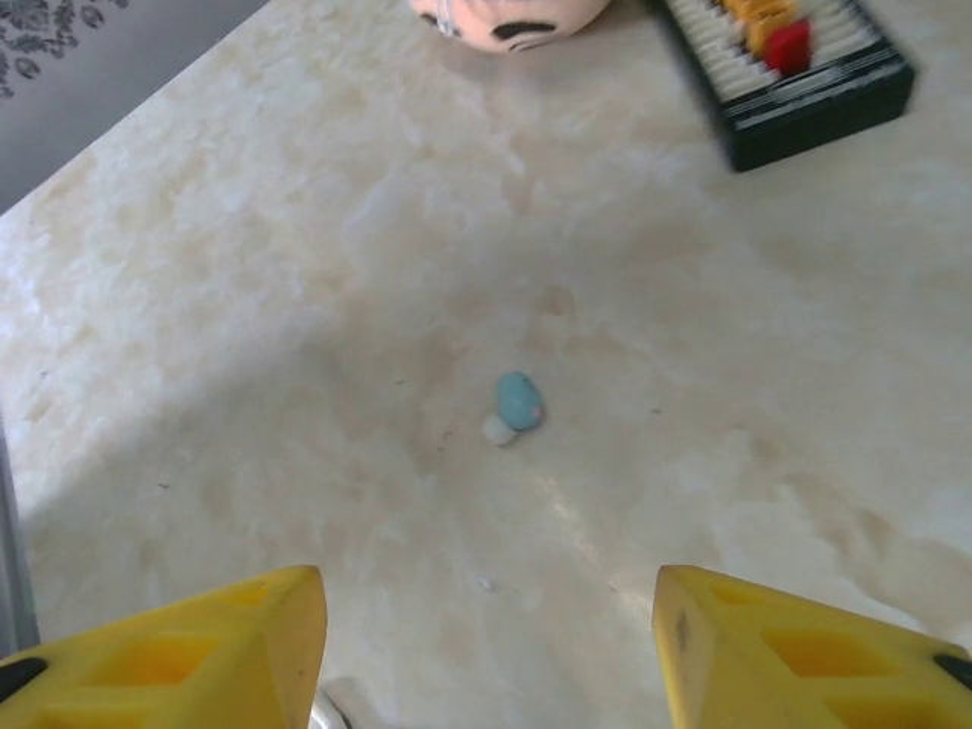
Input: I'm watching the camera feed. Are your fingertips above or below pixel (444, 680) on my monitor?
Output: above
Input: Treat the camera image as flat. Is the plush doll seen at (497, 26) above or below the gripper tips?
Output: above
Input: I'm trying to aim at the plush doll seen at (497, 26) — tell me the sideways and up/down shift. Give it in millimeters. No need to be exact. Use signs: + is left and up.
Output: -5, 96
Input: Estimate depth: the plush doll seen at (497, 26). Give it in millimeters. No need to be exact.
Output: 270
